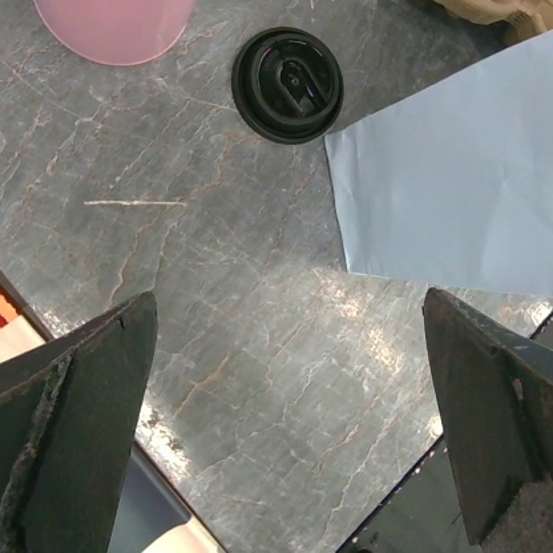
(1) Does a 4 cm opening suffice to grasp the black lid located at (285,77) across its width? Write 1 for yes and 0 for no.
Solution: 0
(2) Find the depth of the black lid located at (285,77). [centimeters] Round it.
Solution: It's roughly 39 cm from the lens.
